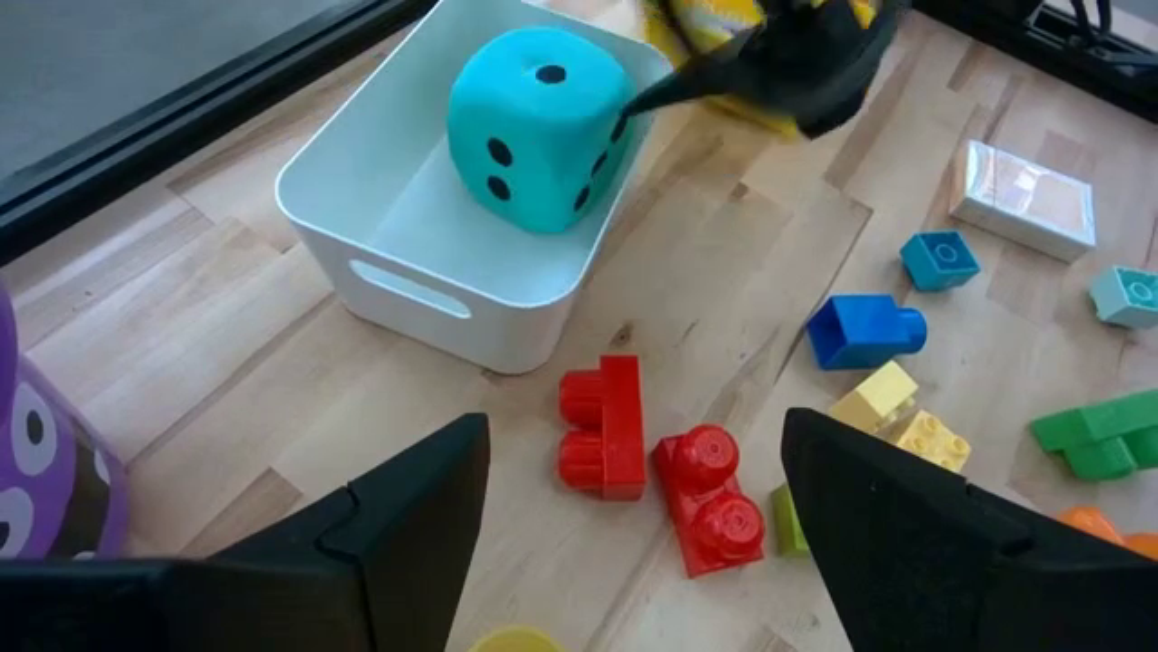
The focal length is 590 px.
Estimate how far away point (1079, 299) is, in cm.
39.0
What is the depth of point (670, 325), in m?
0.34
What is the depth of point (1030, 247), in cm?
41.0
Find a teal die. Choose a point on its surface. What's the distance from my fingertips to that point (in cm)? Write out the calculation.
Where the fingertips would meet: pixel (638, 435), depth ≈ 11.0 cm
Teal die: pixel (538, 127), depth ≈ 28.8 cm
Ahead = object depth − fingertip depth = 28.8 − 11.0 = 17.8 cm
Right of the fingertips ≈ -3.3 cm
Down from the fingertips ≈ -12.0 cm
Distance = √(ahead² + right² + down²) = √(17.8² + (-3.3)² + (-12.0)²) = 21.7 cm
